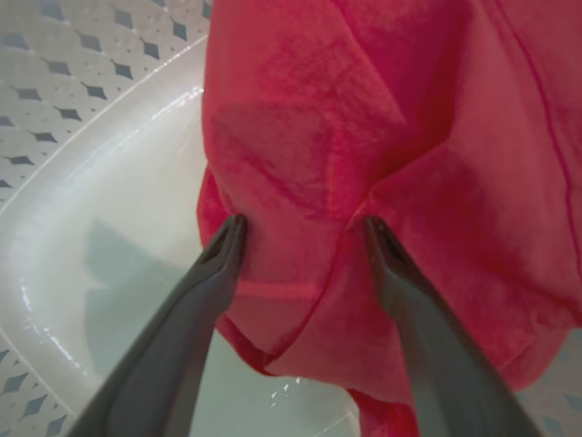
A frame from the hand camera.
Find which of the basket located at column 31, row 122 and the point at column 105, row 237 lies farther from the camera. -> point at column 105, row 237
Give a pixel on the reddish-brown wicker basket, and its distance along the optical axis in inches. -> can't see any reddish-brown wicker basket
